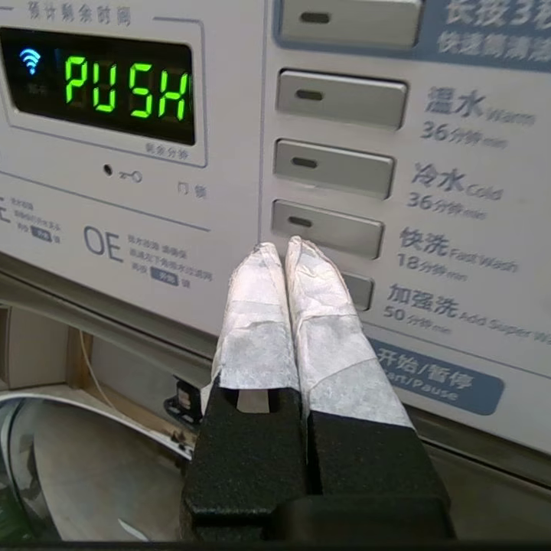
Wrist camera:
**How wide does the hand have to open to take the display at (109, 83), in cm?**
around 2.6 centimetres

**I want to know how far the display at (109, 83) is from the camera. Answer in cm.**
around 14.5 centimetres

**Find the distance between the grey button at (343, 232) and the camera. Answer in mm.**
around 132 millimetres

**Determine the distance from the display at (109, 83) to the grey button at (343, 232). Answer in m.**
around 0.081 metres

